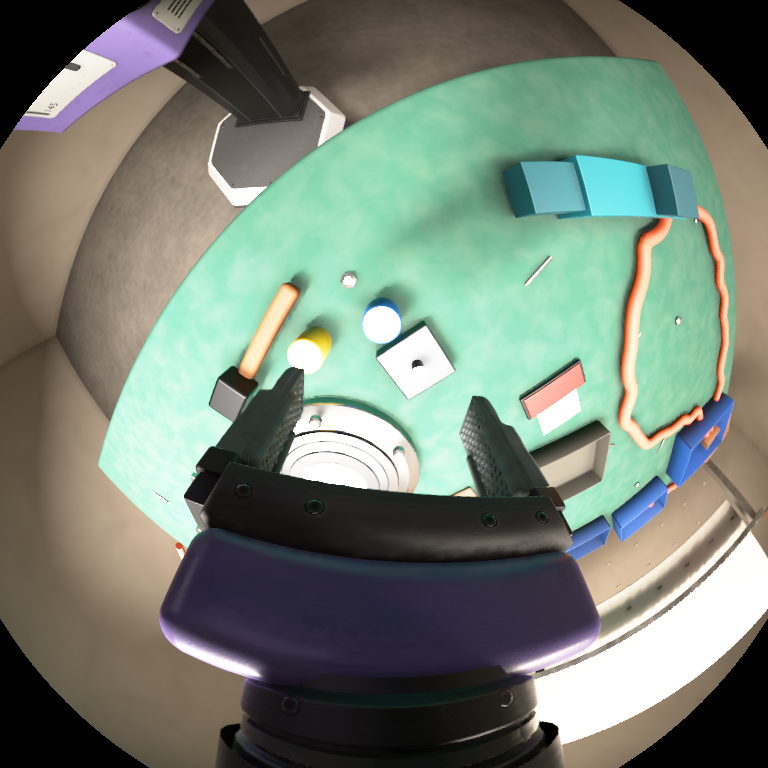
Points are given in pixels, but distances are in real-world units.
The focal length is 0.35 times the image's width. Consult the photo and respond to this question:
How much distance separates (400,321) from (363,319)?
0.042 meters

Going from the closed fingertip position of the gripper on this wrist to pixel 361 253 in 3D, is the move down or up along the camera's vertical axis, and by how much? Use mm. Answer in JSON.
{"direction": "up", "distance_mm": 177}

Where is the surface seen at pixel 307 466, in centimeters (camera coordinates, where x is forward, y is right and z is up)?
(41.5, -12.4, -13.4)

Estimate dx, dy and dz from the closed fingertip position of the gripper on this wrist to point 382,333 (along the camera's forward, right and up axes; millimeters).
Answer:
(151, -3, 68)

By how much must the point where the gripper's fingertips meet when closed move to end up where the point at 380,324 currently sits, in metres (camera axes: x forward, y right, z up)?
(0.146, -0.006, 0.078)

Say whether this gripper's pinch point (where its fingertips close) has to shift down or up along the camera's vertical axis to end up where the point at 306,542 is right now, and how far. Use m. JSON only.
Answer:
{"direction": "down", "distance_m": 0.021}

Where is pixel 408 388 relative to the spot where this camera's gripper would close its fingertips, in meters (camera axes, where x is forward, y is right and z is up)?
(0.218, 0.032, 0.005)

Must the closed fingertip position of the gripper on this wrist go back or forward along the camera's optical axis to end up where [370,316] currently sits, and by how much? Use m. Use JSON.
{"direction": "forward", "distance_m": 0.142}

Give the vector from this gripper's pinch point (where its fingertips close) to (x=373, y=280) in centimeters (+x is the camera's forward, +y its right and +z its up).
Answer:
(18.0, -1.5, 14.5)

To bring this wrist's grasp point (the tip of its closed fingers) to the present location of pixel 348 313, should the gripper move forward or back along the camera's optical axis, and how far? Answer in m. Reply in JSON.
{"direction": "forward", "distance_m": 0.200}

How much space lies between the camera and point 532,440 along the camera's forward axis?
45.1 cm

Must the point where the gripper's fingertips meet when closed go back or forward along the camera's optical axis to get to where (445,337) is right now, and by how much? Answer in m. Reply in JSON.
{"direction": "forward", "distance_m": 0.214}

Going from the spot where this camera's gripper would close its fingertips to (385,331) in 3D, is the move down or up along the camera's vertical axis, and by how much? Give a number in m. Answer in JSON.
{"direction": "up", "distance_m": 0.070}

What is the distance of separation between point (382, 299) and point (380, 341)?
59mm

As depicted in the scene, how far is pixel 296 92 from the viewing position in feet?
1.408

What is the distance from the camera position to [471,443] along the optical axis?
140mm

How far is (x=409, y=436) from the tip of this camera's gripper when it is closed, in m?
0.298

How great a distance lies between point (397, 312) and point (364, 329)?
4.2 centimetres

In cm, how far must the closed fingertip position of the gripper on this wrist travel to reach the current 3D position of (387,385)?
24.7

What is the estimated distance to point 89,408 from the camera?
123.5 cm
